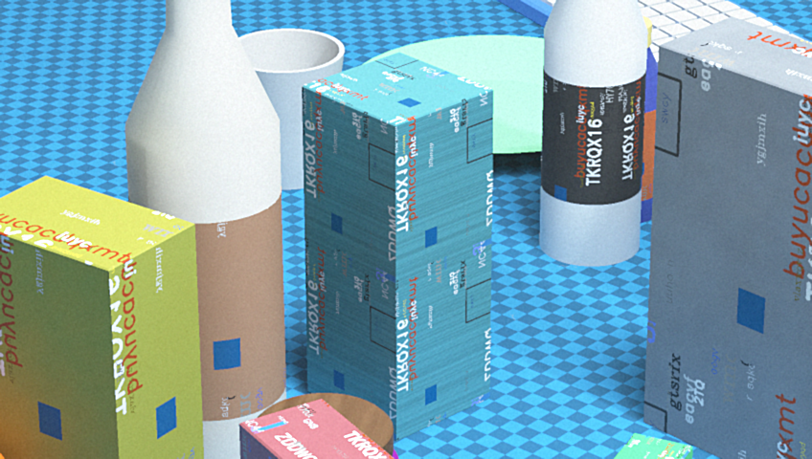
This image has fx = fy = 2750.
Operator: How far is the box at [398, 238] from where the picture was taken?
[a] 1.39 m
[b] 2.99 m
[c] 13.79 m
[d] 6.42 m
Robot: [a]
Operator: How far is the surface at [400, 49] from where the picture was taken?
[a] 1.89 m
[b] 0.52 m
[c] 0.99 m
[d] 3.60 m
Robot: [a]
Operator: How far is the surface at [84, 410] from where the picture was taken?
[a] 0.79 m
[b] 1.28 m
Robot: [b]
Operator: How far is the surface at [739, 360] from where the picture was taken?
[a] 2.63 m
[b] 1.39 m
Robot: [b]
Operator: How far is the surface at [439, 261] from where the picture was taken?
[a] 2.31 m
[b] 3.77 m
[c] 0.87 m
[d] 1.42 m
Robot: [d]
Operator: How far is the surface at [191, 193] from where the picture was taken?
[a] 1.32 m
[b] 2.58 m
Robot: [a]
Operator: distance from camera to the surface at [284, 50]?
[a] 1.75 m
[b] 5.89 m
[c] 3.21 m
Robot: [a]
Operator: Let me know the depth of the surface at [665, 279].
[a] 1.41 m
[b] 5.01 m
[c] 2.66 m
Robot: [a]
